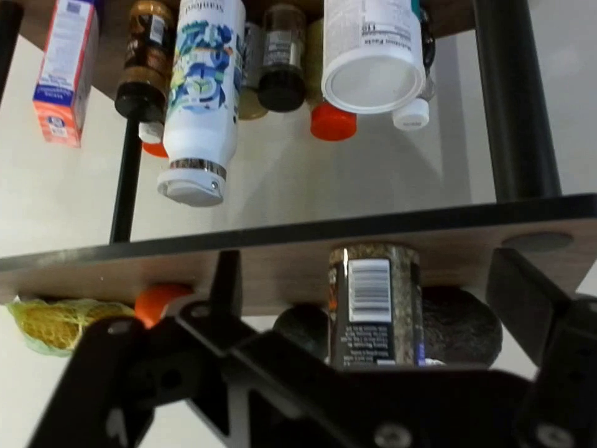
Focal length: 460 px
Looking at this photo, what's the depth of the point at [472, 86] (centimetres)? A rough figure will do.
Maybe 67 cm.

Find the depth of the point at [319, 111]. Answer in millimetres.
Around 523 mm.

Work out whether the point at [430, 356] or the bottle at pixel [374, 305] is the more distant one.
The point at [430, 356] is further away.

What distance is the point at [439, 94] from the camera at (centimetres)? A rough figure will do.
That's 68 cm.

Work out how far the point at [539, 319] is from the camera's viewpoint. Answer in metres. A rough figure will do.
Approximately 0.13 m.

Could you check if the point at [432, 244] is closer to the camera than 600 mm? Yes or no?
Yes

